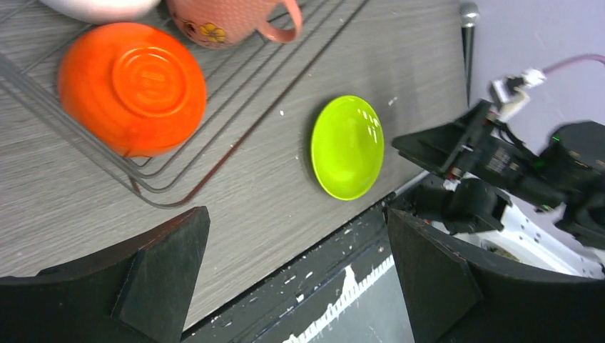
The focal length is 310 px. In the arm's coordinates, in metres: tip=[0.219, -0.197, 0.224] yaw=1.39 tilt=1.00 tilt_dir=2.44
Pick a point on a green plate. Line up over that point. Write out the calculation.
Green plate: at (347, 139)
Going straight down, the gripper lands at: (172, 181)
Gap right in the picture ~ 0.253 m
Gap up in the picture ~ 0.050 m
Picture right, in the arm's axes = (cos(yaw), sin(yaw)) = (cos(1.39), sin(1.39)) = (0.180, 0.984)
Picture up, in the arm's axes = (-sin(yaw), cos(yaw)) = (-0.984, 0.180)
Move = gap right * picture right + gap up * picture up = 0.253 * (0.180, 0.984) + 0.050 * (-0.984, 0.180) = (-0.004, 0.258) m
New position = tip + move = (0.219, -0.197) + (-0.004, 0.258) = (0.215, 0.061) m
Length of the move = sqrt((-0.004)**2 + 0.258**2) = 0.258 m
Lined up to begin with (within 0.02 m)? 0.258 >= 0.02, so no
